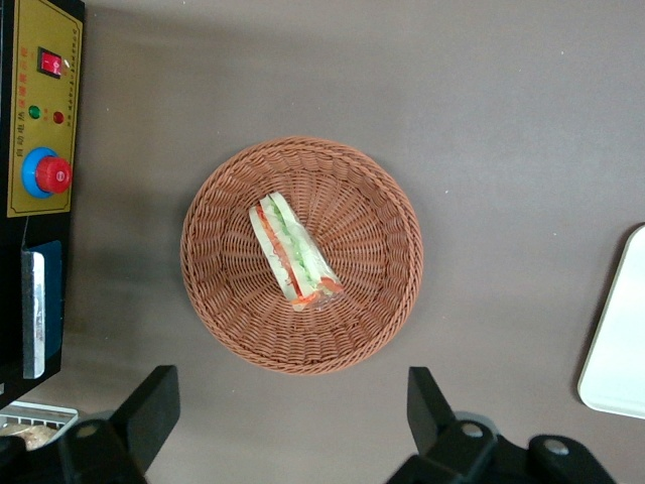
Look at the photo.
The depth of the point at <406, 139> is 19.3 inches.
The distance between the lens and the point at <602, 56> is 18.1 inches.
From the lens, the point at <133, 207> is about 20.8 inches away.
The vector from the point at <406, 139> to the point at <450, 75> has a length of 3.6 inches.
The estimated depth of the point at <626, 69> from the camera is 18.1 inches.
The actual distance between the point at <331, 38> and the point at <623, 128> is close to 14.6 inches.
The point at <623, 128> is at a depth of 18.6 inches.
